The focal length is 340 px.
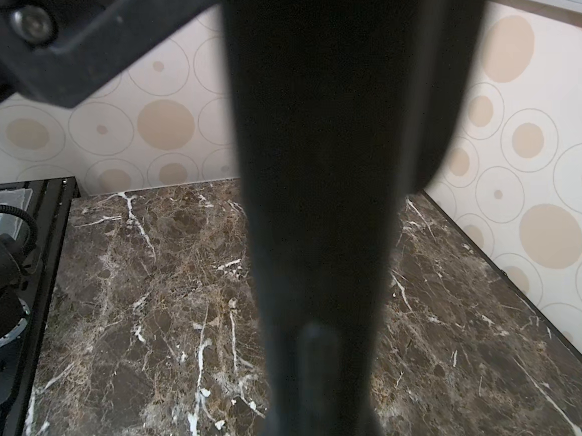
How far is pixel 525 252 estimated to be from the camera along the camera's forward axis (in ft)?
1.940

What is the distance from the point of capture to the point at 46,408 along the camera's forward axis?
0.411 metres

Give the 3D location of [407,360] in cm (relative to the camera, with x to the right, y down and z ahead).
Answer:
(16.4, 18.4, 47.2)

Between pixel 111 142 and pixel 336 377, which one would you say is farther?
pixel 111 142

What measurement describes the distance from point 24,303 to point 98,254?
11.1 centimetres

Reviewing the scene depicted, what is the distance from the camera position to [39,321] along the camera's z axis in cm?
47.8

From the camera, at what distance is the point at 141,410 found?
0.412 meters

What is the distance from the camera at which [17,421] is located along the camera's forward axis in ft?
1.314

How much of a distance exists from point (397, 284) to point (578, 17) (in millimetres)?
467

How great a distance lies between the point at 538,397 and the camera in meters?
0.446

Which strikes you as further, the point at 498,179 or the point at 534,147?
the point at 498,179

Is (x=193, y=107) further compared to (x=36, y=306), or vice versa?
(x=193, y=107)

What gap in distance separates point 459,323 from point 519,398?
11.2cm

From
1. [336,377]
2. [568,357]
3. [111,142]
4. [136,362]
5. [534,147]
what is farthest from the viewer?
[111,142]

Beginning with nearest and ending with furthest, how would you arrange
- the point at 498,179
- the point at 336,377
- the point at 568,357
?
the point at 336,377, the point at 568,357, the point at 498,179

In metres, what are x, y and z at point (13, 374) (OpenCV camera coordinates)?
(-0.307, 0.161, 0.424)

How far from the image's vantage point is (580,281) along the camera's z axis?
0.510 metres

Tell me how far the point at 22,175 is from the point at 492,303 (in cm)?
86.9

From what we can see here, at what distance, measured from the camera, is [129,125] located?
0.670 meters

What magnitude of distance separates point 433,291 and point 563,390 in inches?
8.08

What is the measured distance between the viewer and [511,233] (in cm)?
61.0

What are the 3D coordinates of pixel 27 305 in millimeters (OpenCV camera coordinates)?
(-335, 102, 479)

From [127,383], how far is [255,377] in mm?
148
